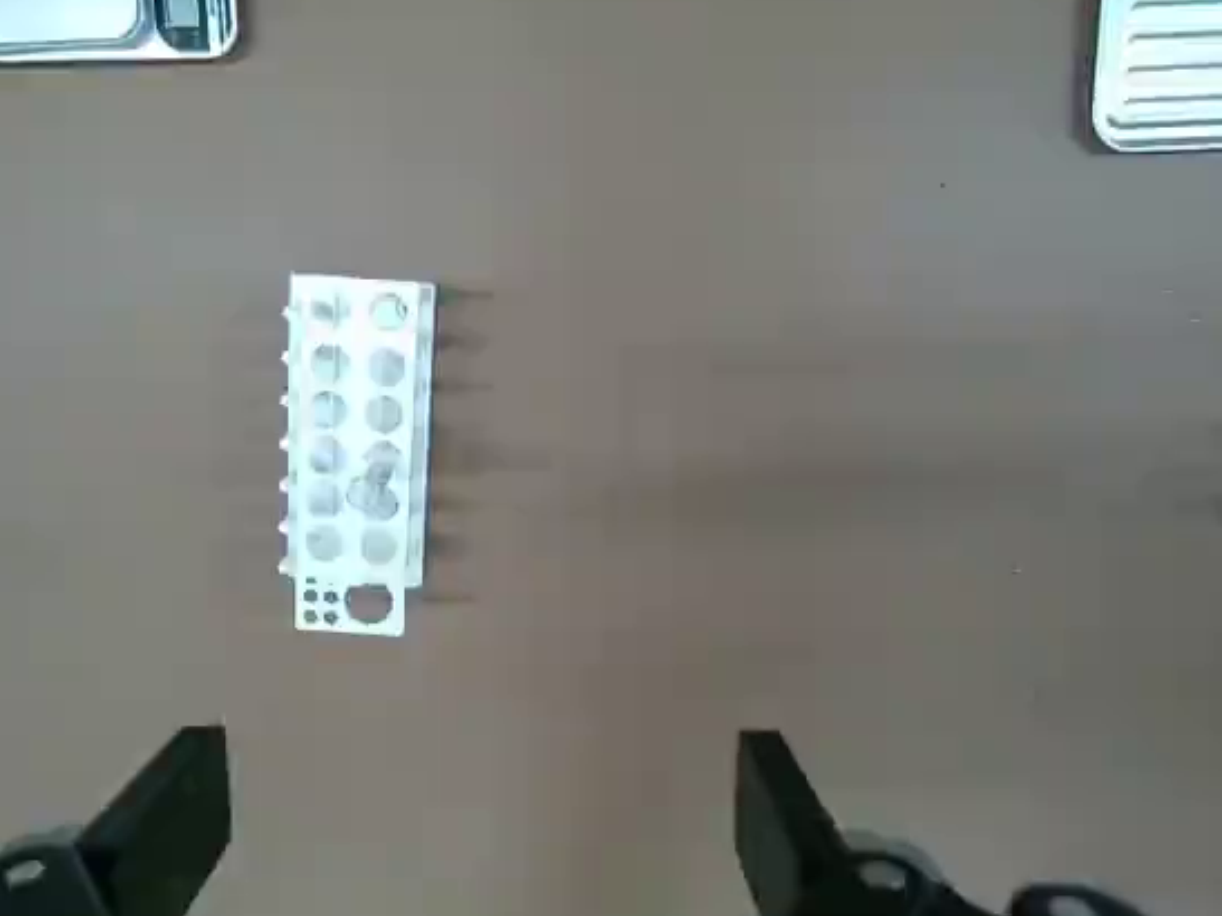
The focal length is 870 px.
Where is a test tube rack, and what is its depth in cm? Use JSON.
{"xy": [354, 450], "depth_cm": 53.6}
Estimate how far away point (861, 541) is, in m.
0.644
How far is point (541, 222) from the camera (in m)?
0.598
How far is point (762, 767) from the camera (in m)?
0.124
